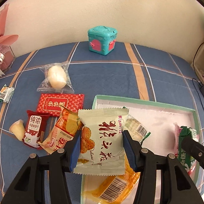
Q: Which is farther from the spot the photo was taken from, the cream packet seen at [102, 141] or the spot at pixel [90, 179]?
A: The spot at pixel [90, 179].
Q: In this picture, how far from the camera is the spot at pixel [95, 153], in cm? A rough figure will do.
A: 10cm.
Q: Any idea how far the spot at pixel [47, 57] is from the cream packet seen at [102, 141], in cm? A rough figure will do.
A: 35cm.
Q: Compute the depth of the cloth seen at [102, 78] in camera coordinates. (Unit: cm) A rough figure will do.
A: 24cm.
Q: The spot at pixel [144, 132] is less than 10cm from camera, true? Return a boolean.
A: False
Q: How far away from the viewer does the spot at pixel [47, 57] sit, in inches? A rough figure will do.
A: 11in.
